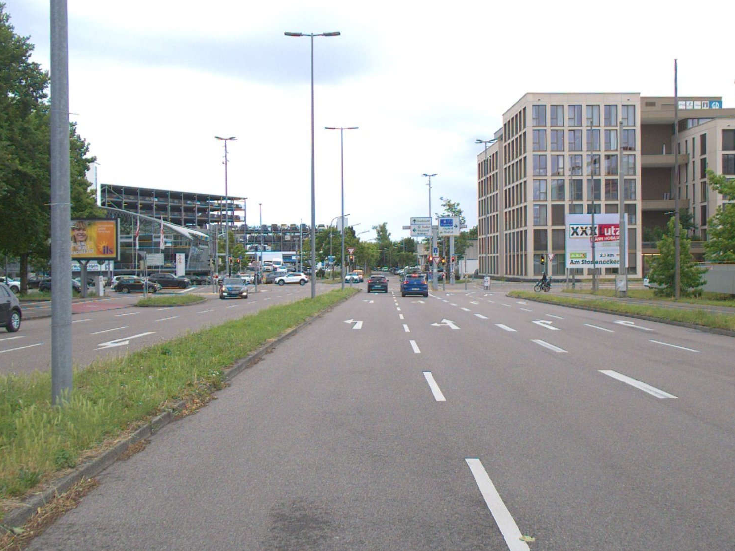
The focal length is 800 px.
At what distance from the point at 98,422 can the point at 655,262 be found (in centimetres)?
4033

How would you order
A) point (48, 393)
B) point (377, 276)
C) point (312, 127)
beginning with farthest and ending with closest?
point (377, 276)
point (312, 127)
point (48, 393)

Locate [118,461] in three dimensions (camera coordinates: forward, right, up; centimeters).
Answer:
(649, -201, -143)

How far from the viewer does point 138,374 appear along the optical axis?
35.2 ft

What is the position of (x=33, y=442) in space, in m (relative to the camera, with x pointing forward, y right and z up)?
(5.74, -2.38, -1.14)

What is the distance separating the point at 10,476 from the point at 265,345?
10889mm

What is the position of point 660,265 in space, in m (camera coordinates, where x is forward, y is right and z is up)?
(43.24, 15.92, 0.52)

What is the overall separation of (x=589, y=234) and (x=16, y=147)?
144 ft

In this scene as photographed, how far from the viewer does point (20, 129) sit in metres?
52.8

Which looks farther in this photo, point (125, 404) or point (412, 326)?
point (412, 326)

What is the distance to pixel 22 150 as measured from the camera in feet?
177

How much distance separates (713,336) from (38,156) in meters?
46.3

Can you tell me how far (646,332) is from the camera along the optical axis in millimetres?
21757

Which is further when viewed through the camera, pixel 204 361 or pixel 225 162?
pixel 225 162

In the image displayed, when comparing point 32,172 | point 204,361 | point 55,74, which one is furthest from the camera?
point 32,172

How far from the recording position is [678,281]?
38967 mm

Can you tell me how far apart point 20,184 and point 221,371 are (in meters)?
45.9

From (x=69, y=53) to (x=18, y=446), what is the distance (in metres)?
3.80

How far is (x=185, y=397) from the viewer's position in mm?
9147

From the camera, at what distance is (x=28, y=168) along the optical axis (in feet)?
172

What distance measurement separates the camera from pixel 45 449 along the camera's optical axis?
558cm

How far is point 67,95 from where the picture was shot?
25.9ft

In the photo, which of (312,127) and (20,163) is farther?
(20,163)
